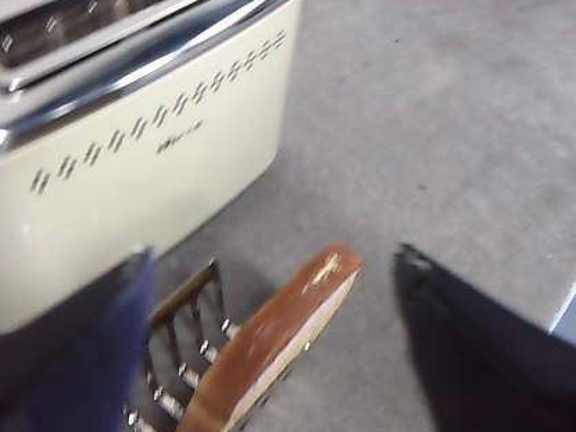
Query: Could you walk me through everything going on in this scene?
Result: A cream toaster with a shiny metal top stands on a mottled grey surface. In front of it is a metal rack holding a slice of bread with a brown crust. Two dark, blurry gripper fingers reach in from the bottom of the view, one on either side of the bread.
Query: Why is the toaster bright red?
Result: The toaster isn't red; it's cream with a shiny metal top.
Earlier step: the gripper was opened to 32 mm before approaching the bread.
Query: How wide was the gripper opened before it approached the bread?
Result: It was opened to 32 mm.
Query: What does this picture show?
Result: It shows a robot gripper's dark fingers around a slice of bread in a metal rack, beside a cream toaster on a grey surface.
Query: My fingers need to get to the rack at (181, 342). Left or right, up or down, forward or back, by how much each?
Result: 5.8 cm left, 18.1 cm down, 20.6 cm forward
